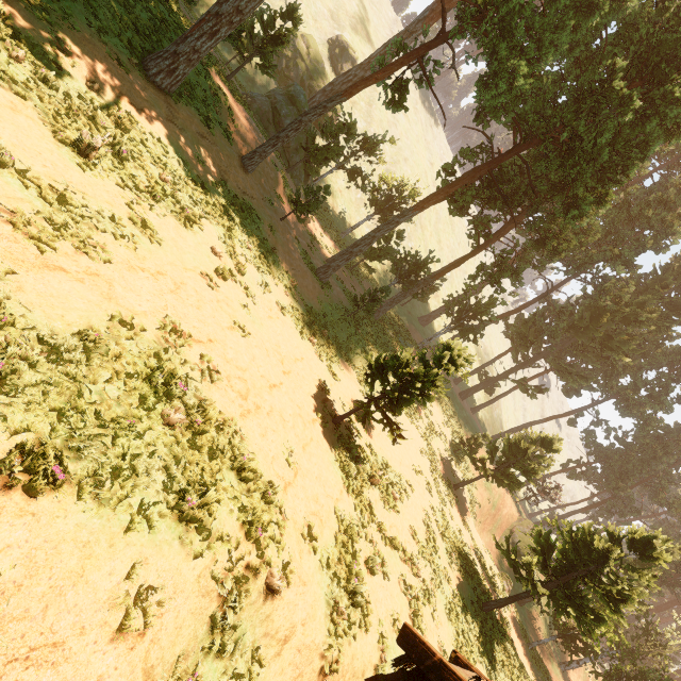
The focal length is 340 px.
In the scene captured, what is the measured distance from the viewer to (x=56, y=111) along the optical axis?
28.3 feet

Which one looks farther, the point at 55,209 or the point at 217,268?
the point at 217,268

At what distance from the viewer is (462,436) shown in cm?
3256

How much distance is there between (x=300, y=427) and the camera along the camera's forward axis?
1089 cm

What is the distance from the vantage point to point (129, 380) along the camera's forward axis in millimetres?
5930

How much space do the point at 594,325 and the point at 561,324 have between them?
118 inches

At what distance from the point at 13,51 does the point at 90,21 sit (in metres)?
4.73

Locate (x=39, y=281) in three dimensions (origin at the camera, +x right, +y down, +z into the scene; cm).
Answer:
(-495, -97, 560)

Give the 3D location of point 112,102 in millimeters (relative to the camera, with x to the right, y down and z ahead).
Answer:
(-7290, -7596, 10875)

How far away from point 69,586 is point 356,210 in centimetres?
4435

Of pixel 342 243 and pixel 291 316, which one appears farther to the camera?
pixel 342 243

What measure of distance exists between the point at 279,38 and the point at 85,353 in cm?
2417

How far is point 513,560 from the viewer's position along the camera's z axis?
17.7 meters

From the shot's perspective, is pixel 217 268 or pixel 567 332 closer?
pixel 217 268

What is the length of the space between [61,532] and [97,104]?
11.9 meters

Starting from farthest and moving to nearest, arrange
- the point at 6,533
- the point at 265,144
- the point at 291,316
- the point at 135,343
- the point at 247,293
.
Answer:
the point at 265,144 → the point at 291,316 → the point at 247,293 → the point at 135,343 → the point at 6,533

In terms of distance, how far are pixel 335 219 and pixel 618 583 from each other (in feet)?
117

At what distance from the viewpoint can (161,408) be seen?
20.1 feet

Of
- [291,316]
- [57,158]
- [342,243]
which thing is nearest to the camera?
[57,158]

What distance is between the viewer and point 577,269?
108 ft

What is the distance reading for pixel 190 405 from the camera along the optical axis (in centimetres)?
673

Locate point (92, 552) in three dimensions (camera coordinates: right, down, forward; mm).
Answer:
(-2996, 2560, 4105)

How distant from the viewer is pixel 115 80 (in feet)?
37.3
